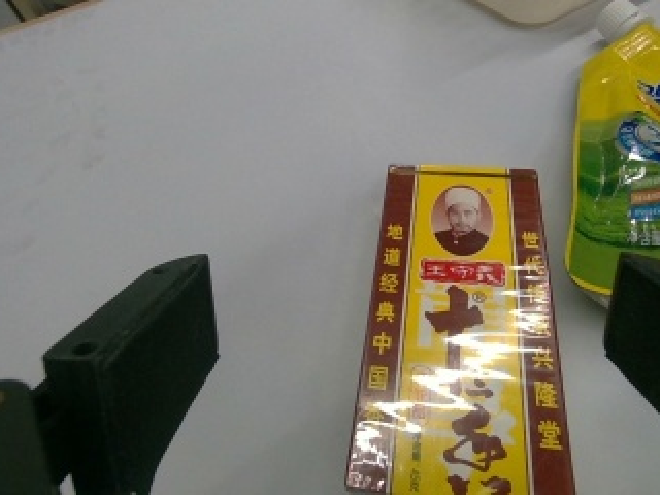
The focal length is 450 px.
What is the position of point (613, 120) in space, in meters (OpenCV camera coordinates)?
(0.123, -0.055, 0.184)

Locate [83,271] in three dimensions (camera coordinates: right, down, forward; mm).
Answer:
(-105, 10, 199)

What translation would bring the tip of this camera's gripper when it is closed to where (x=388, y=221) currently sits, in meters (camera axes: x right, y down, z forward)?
(0.004, -0.017, 0.051)

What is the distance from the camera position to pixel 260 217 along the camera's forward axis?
8.05 inches

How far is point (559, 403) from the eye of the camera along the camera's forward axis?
0.119 metres

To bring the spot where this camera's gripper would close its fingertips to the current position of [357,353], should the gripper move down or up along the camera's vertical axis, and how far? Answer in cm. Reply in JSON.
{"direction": "down", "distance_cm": 3.1}

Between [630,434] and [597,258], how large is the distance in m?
0.056

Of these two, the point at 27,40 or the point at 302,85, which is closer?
the point at 302,85

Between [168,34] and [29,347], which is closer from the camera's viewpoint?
[29,347]

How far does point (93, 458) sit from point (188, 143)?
20.1 centimetres

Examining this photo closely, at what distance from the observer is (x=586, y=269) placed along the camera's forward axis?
0.461 feet

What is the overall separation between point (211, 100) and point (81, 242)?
0.107 m

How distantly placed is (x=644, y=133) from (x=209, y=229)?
187 millimetres

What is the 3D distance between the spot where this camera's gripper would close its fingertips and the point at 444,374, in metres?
0.037

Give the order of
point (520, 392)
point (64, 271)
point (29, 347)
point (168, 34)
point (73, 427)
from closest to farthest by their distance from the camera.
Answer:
point (73, 427) → point (520, 392) → point (29, 347) → point (64, 271) → point (168, 34)

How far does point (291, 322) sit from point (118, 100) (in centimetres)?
18.9

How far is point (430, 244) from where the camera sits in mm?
156

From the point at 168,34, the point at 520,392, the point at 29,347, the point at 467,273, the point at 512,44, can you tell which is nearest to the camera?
the point at 520,392

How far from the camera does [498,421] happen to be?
119mm

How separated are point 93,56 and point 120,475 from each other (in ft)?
1.030

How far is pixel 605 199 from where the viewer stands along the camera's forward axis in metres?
0.157

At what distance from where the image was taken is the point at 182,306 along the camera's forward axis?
0.081m

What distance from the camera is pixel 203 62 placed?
286 mm

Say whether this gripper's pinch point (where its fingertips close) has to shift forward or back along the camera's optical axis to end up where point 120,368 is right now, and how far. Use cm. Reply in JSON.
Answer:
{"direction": "back", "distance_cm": 4.8}

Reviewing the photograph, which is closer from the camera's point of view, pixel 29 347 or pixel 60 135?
pixel 29 347

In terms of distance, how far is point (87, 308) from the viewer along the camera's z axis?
188 mm

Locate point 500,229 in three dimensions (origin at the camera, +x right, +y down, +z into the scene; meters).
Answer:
(0.061, -0.006, 0.156)
